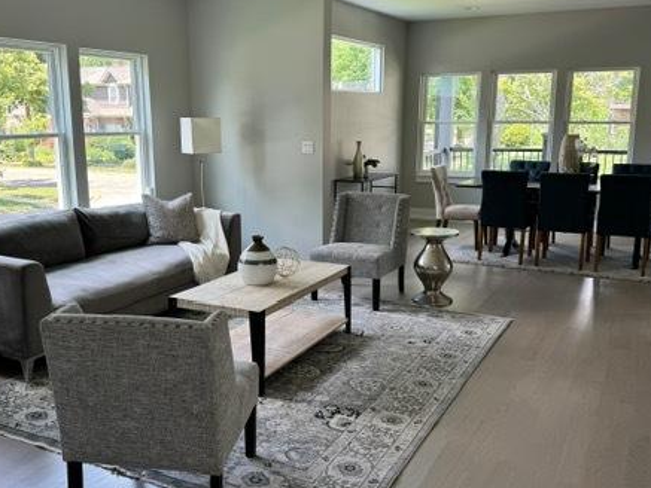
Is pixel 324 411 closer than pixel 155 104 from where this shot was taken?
Yes

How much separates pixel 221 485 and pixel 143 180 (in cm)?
432

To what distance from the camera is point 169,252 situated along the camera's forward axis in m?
5.00

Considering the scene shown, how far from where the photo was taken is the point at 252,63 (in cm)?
613

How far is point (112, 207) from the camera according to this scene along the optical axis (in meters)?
5.29

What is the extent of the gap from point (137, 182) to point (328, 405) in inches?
139

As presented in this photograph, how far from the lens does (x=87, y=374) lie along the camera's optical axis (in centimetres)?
215

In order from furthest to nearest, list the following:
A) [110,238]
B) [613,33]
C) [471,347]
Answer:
[613,33] → [110,238] → [471,347]

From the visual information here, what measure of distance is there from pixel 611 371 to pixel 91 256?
11.9 feet

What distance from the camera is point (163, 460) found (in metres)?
2.24

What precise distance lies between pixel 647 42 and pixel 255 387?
7444mm

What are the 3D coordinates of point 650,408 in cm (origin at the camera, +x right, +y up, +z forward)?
(166, -84, 344)

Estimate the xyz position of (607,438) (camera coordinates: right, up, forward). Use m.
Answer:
(1.31, -0.90, 3.12)

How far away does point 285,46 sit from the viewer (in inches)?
234

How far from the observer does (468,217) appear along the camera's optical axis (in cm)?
723

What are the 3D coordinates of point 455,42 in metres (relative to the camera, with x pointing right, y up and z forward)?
(1.76, 2.76, 8.99)

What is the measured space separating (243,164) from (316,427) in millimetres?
3723

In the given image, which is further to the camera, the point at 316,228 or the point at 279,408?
the point at 316,228

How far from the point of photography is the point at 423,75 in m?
9.27

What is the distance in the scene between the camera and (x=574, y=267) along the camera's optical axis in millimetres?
6512

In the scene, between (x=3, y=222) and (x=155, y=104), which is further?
(x=155, y=104)

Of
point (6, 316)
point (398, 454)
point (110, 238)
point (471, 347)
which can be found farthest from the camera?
point (110, 238)

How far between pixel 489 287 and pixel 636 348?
1588 millimetres
